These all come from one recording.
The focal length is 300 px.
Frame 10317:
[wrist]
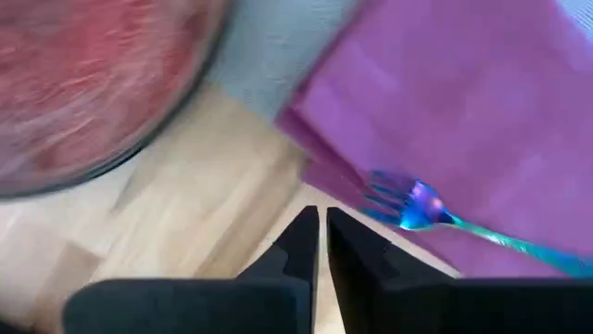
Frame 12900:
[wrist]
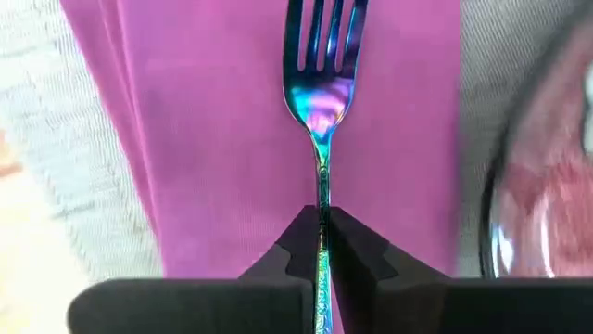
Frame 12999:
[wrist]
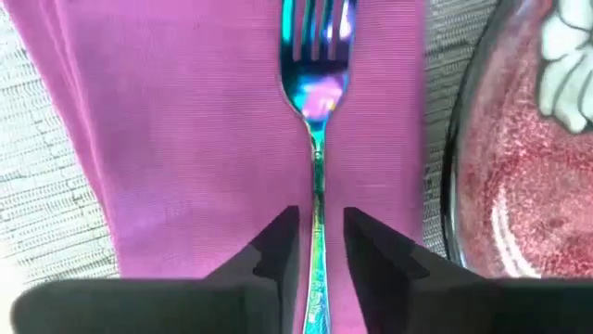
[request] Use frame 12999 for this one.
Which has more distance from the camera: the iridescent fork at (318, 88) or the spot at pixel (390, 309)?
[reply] The iridescent fork at (318, 88), it's more distant.
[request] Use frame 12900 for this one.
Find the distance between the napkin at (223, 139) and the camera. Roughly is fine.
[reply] 5 in from the camera.
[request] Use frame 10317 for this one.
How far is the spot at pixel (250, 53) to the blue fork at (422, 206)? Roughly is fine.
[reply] approx 4 in
